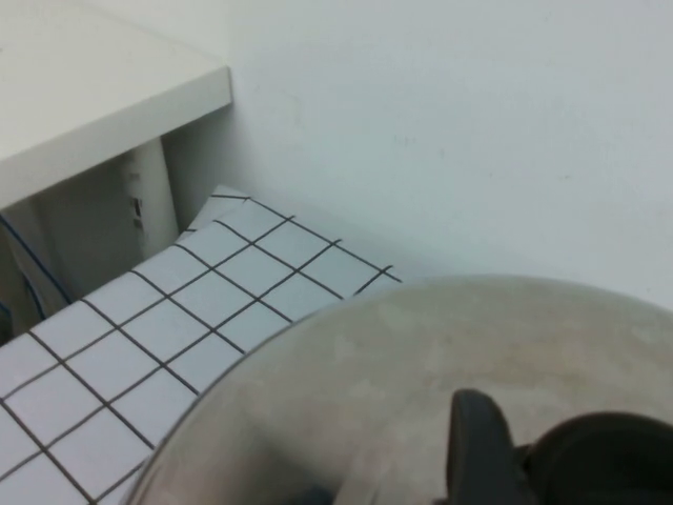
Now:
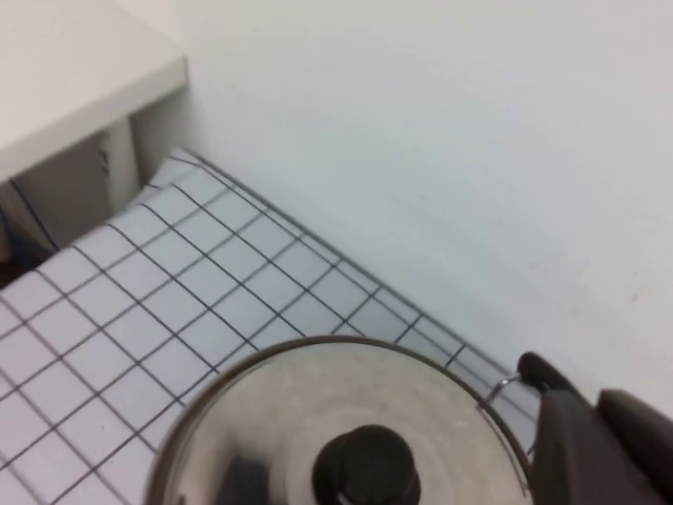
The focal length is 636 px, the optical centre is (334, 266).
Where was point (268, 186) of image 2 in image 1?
[336, 217]
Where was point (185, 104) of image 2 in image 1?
[230, 130]
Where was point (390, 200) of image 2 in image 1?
[512, 196]
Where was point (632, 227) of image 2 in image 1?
out of view
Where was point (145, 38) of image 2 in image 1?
[177, 56]
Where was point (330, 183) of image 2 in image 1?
[420, 192]
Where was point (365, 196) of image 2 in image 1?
[472, 199]
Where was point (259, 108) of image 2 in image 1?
[318, 111]
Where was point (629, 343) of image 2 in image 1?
out of view
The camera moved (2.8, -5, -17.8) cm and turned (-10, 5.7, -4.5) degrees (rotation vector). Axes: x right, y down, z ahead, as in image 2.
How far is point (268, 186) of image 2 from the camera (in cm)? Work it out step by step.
Same point in image 1: (336, 217)
Lens distortion: small
Without the rotation = (336, 217) rotated by (10, -5.7, 4.5) degrees = (280, 100)
Parallax in y = 100 - 186 = -86 px
Pixels from centre = 100 - 266 = -166 px
Depth = (focal length × move down - pixels from centre × move ahead) / parallax = (636 × (-5) - (-166) × (-17.8)) / (-86) = (-3180 - 2954.8) / (-86) = -6134.8 / (-86) = 71.3 cm
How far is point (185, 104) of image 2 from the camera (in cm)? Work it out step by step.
Same point in image 1: (230, 130)
Lens distortion: small
Without the rotation = (230, 130) rotated by (10, -5.7, 4.5) degrees = (172, -7)
Parallax in y = -7 - 104 = -111 px
Pixels from centre = -7 - 266 = -273 px
Depth = (focal length × move down - pixels from centre × move ahead) / parallax = (636 × (-5) - (-273) × (-17.8)) / (-111) = (-3180 - 4859.4) / (-111) = -8039.4 / (-111) = 72.4 cm
